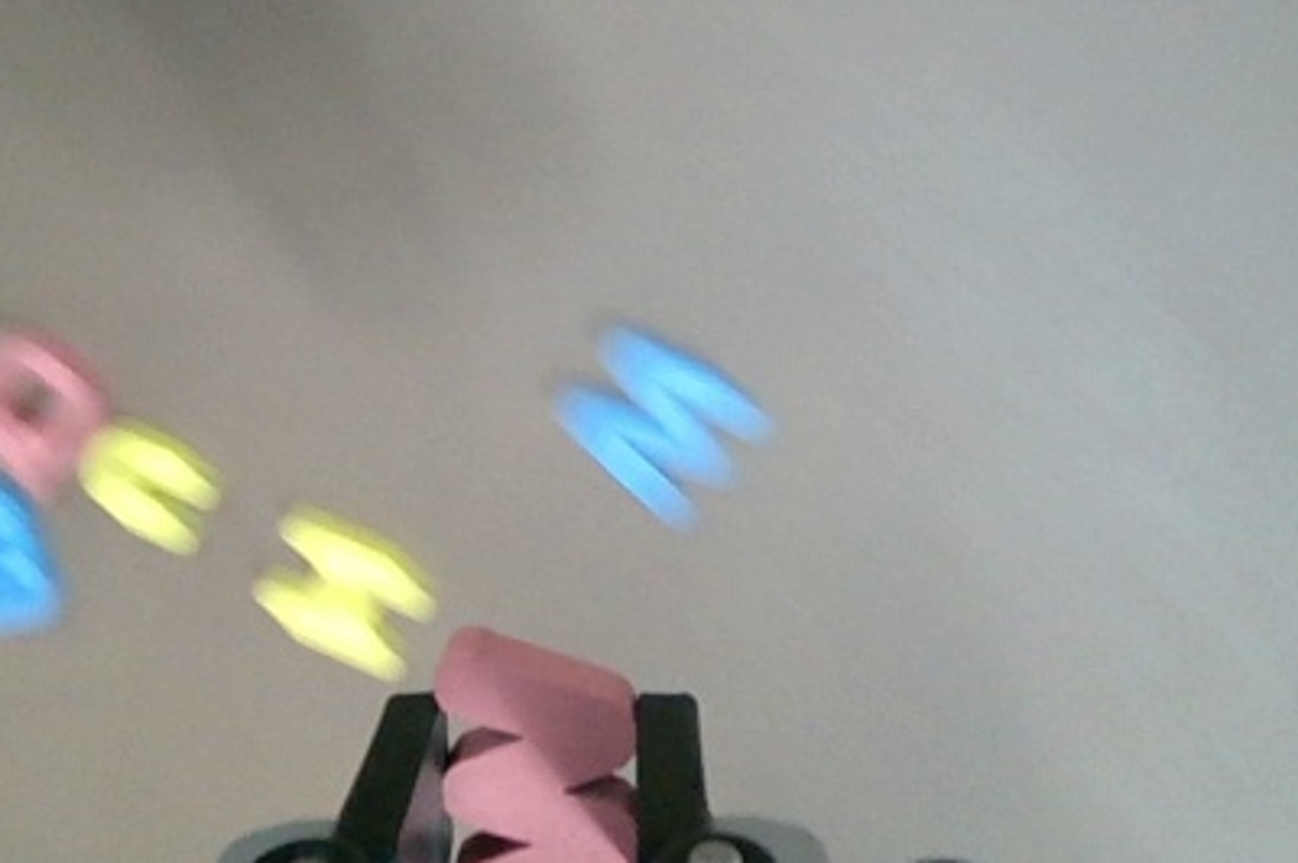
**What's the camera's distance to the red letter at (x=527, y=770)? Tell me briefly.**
About 14.8 centimeters.

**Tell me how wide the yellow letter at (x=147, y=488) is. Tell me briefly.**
It's about 3.5 centimeters across.

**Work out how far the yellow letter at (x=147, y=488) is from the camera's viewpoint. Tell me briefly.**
Its depth is about 32.0 centimeters.

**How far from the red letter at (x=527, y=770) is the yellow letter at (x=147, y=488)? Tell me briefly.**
20.5 centimeters or so.

